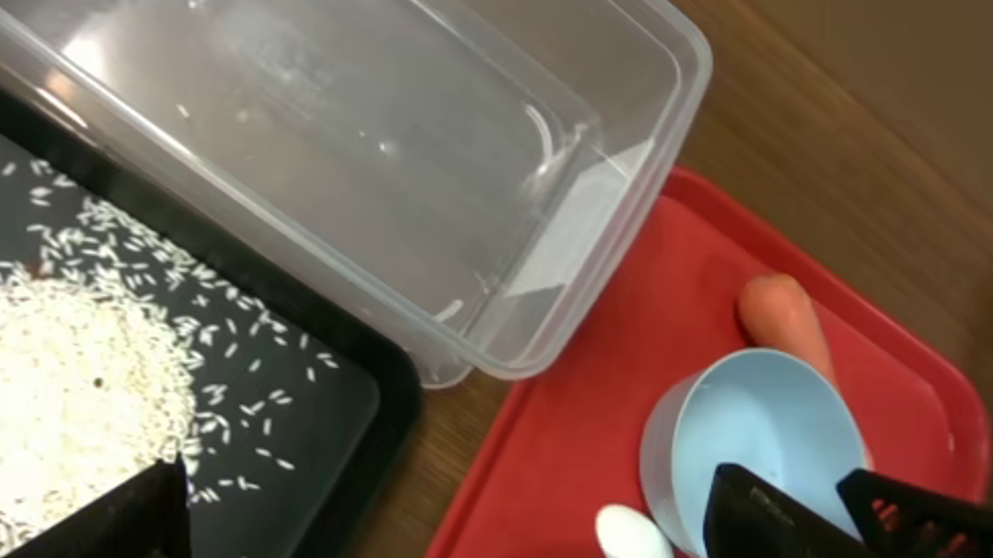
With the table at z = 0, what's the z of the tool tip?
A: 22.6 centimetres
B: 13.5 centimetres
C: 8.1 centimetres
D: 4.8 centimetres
A
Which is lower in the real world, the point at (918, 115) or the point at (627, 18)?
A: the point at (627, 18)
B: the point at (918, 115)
B
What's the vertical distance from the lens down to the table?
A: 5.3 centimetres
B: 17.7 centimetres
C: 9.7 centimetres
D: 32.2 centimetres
D
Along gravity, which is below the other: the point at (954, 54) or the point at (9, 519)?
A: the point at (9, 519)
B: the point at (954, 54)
A
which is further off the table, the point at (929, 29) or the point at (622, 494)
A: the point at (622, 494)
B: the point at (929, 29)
B
